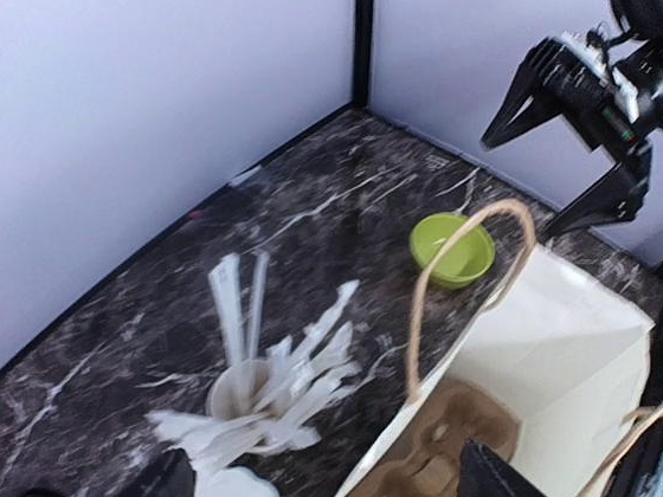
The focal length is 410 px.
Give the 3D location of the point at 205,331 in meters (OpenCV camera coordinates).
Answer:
(-0.163, 0.108, 0.503)

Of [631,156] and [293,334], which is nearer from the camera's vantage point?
[631,156]

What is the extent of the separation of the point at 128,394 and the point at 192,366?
9.3cm

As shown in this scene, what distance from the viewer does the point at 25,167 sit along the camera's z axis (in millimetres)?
385

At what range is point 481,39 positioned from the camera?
61.5cm

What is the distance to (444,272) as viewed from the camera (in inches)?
21.65

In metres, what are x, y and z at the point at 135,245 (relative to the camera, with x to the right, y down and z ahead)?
(-0.311, -0.006, 0.595)

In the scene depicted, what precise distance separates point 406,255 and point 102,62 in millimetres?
486

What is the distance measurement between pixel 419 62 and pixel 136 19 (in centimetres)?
53.1

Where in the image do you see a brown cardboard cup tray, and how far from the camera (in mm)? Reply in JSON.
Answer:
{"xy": [439, 450], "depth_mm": 365}

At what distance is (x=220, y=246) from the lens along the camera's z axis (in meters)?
0.591

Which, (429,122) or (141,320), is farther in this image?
(429,122)

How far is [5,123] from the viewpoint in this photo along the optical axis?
338 millimetres

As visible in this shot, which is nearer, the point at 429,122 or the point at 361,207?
the point at 361,207

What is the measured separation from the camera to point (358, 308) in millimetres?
528

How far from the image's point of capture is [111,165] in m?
0.491

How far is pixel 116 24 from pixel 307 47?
0.367 metres

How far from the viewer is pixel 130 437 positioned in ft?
1.344
